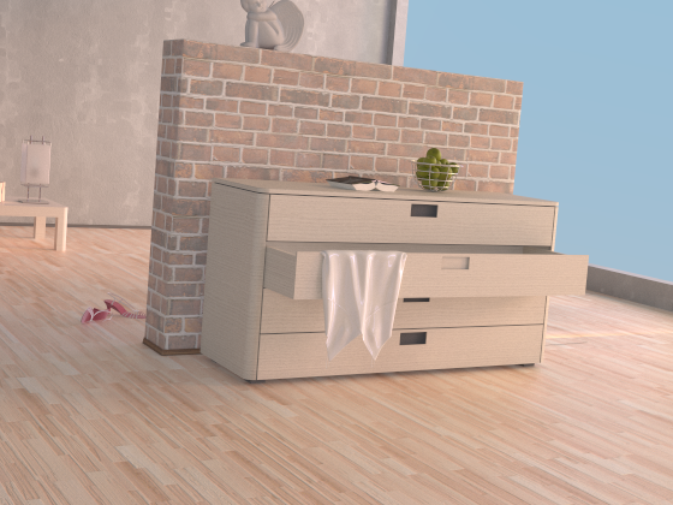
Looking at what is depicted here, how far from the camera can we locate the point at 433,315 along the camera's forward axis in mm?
3616

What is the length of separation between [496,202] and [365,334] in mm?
759

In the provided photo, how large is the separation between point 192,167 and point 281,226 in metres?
0.49

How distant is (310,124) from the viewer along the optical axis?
3806 millimetres

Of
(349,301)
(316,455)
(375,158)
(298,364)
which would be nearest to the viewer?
(316,455)

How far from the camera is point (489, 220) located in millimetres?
3669

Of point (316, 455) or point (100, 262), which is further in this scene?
point (100, 262)

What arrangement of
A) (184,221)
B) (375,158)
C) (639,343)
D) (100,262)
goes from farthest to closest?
(100,262) → (639,343) → (375,158) → (184,221)

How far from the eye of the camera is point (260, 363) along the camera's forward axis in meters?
3.34

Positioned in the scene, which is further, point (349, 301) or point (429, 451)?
point (349, 301)

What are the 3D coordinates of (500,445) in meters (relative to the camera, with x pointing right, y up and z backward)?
(0.44, -0.52, -2.87)

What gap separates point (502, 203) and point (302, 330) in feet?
2.82

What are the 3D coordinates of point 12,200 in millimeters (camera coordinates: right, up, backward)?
(-1799, 295, -6178)

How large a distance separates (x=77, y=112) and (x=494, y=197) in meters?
4.06

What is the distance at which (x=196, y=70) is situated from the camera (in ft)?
11.8

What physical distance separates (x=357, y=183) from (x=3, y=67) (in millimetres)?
4046

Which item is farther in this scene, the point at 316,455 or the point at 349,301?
the point at 349,301

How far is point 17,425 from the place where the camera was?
280 centimetres

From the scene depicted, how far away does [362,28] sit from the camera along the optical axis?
793 cm

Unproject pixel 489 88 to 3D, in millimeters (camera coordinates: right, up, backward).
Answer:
(601, 645, -4141)

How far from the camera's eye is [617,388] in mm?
3618

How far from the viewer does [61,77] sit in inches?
276

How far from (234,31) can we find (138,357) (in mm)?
4297
